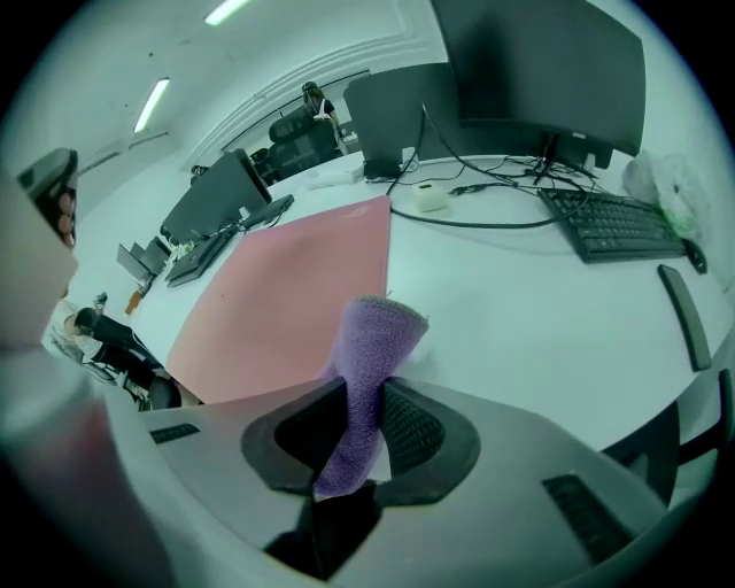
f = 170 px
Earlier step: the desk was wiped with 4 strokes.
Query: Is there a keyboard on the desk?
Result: Yes, there is a black keyboard on the desk.
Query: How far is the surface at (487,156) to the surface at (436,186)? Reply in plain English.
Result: roughly 29.0 cm
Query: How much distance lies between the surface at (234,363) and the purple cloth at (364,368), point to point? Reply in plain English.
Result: approx 19.5 cm
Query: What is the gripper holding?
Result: A purple cloth
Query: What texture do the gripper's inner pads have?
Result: A bumpy, grid-like texture
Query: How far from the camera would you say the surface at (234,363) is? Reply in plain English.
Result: Maybe 18.2 cm.
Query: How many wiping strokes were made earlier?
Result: The desk was wiped with 4 strokes.
